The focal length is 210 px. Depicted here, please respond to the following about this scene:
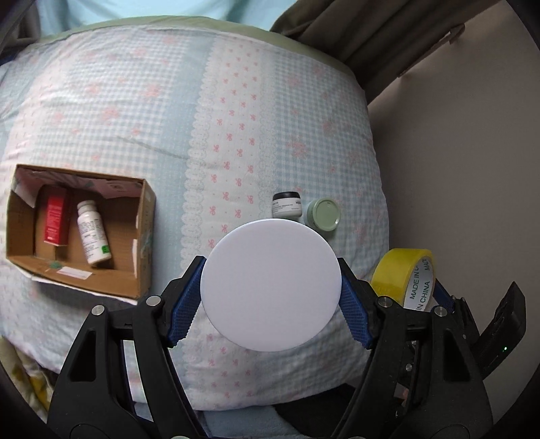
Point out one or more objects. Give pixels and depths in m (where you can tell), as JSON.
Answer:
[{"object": "open cardboard box", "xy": [143, 243], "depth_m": 0.254}, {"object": "tape roll", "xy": [405, 273], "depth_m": 0.163}, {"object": "white bottle", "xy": [91, 233], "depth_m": 0.248}, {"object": "black-lidded white jar", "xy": [286, 204], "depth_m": 0.378}, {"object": "white lid", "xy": [270, 283], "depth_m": 0.088}, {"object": "red carton", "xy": [55, 219]}]

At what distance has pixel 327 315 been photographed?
0.296 feet

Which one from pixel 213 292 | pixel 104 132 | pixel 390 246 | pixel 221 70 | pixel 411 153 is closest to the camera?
pixel 213 292

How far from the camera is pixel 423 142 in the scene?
54.0cm

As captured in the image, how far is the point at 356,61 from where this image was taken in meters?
0.627

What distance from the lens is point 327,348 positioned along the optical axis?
39.7cm

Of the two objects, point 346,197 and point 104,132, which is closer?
point 104,132

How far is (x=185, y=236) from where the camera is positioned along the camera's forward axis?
1.154 ft

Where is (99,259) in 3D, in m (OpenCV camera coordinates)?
(-0.281, 0.087, 0.248)

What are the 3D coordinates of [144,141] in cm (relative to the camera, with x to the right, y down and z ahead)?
(-24.4, -12.7, 34.0)

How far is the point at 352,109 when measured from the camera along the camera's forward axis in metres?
0.554

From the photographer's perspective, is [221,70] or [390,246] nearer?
[221,70]

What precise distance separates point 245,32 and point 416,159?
694 mm

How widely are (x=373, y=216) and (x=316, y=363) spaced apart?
1.326 feet

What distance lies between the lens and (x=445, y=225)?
45.8 centimetres

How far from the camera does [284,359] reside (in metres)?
0.358

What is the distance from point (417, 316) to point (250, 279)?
0.078m

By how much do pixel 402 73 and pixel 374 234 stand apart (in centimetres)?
62.9
